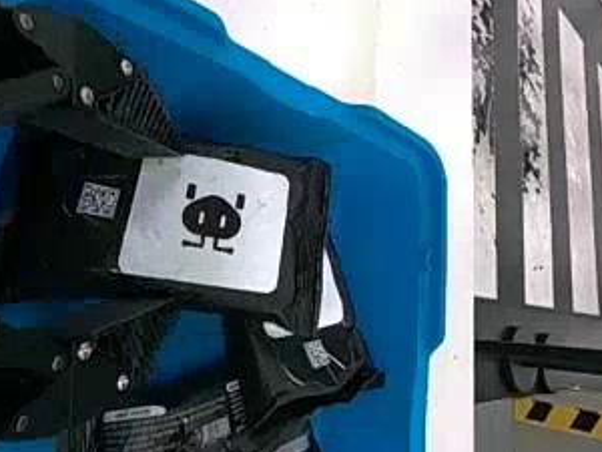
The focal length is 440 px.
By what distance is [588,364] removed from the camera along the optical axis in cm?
121.0

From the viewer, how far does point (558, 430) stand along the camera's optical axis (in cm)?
186.2

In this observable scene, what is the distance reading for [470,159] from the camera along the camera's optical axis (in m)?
0.444

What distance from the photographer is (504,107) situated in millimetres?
2309

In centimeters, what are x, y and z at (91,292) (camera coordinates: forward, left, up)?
(16.6, 7.8, -2.5)

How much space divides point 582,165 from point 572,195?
0.407 metres

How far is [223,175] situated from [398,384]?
0.507ft

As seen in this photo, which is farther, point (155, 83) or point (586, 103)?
point (586, 103)

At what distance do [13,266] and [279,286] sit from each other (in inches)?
3.92

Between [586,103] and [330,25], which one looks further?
[586,103]

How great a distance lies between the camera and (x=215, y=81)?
7.46 inches

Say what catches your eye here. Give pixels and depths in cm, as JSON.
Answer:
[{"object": "black packet", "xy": [308, 203], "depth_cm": 19.1}]

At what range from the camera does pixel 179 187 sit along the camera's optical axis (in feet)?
0.577

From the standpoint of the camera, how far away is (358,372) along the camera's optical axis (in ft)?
0.785

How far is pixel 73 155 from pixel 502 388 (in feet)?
7.257

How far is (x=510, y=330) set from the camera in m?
2.075

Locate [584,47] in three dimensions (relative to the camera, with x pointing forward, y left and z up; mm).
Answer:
(3497, -2388, 1504)

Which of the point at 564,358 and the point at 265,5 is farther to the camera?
the point at 564,358
